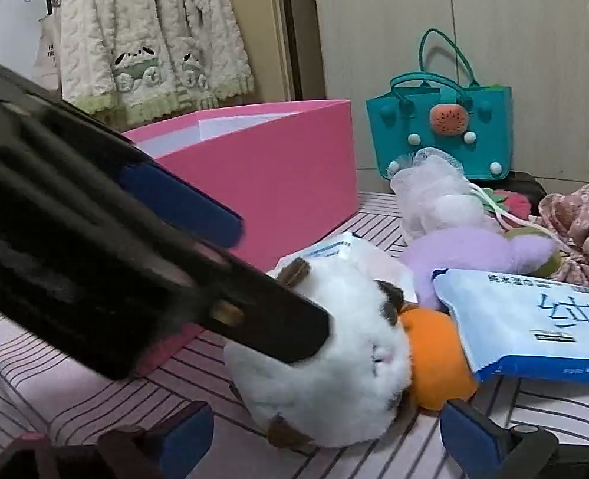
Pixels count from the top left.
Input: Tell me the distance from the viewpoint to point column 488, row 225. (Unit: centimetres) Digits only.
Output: 28.6
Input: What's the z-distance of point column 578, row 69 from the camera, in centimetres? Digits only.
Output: 84.6
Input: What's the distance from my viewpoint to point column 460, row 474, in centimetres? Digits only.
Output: 14.2
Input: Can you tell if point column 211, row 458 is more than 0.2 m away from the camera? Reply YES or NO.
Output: NO.
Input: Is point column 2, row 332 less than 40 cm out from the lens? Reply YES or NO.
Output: YES.
